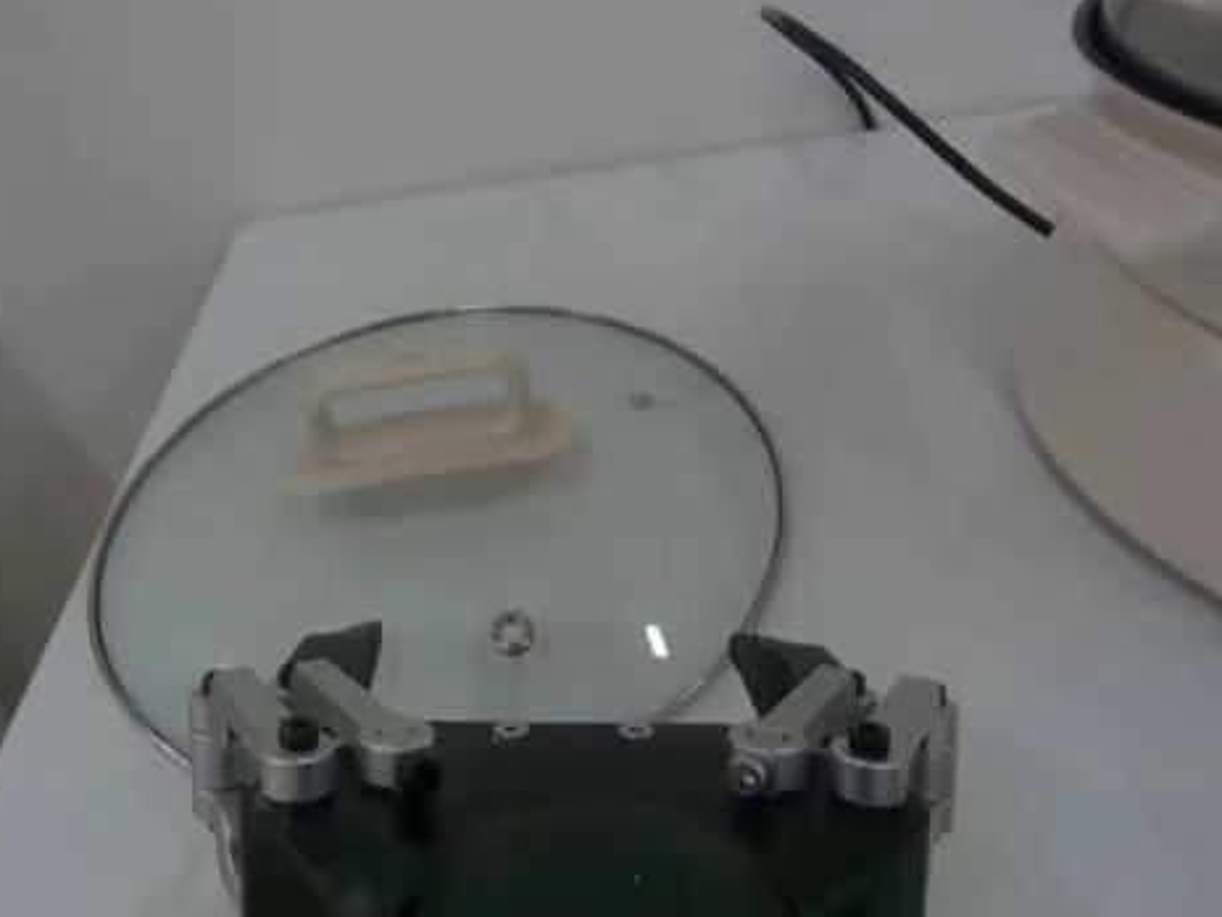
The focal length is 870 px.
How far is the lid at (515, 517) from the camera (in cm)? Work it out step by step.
Actual span ≈ 27.8 cm
Edges: (100, 550), (781, 496)
Apparent span = √((781 - 100)² + (550 - 496)²) = 683 px
Distance from the camera = focal length × actual span / apparent span = 870 × 27.8 / 683 = 35.4 cm
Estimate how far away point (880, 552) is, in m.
0.32
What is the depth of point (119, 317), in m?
0.65
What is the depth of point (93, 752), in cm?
29.1
